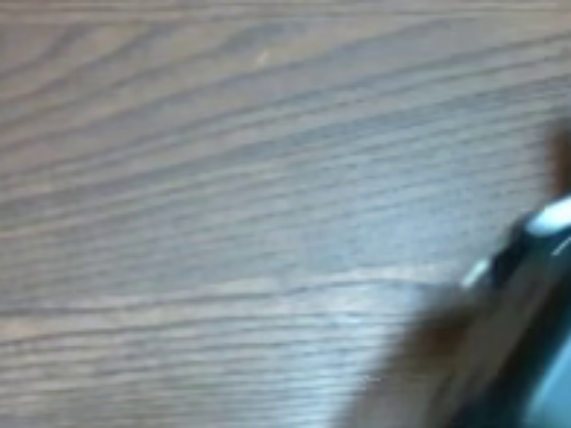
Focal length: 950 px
Measured from the camera, point (206, 376) is 42.9 cm away.
distance from point (376, 24) to point (344, 400) is roughly 17.9 cm
The distance separating point (364, 7) and point (206, 376) is roughly 18.8 cm.
